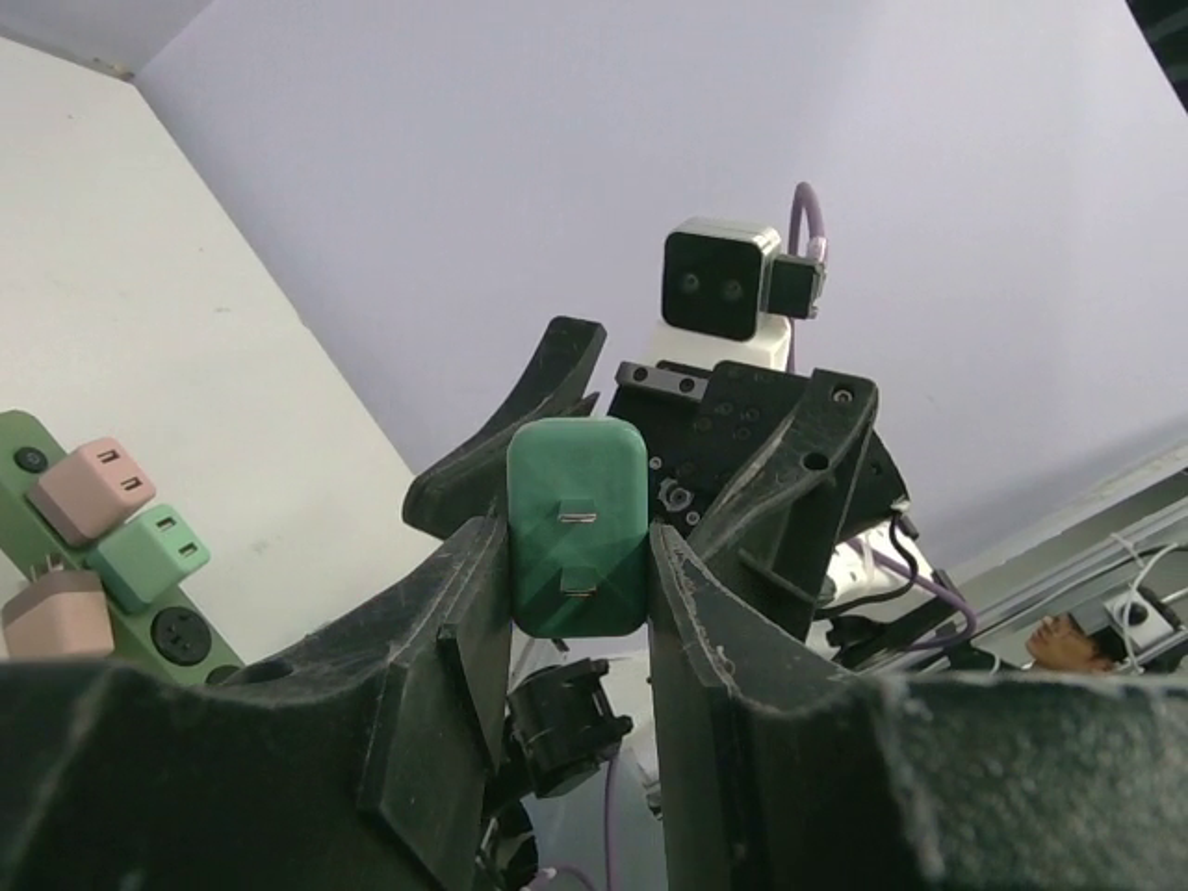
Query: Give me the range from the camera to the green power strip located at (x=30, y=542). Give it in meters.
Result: 0.376
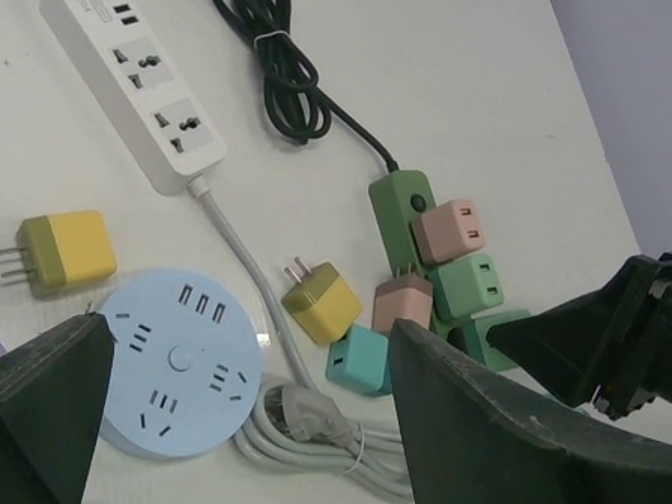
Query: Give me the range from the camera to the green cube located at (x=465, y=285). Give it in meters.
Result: 0.433
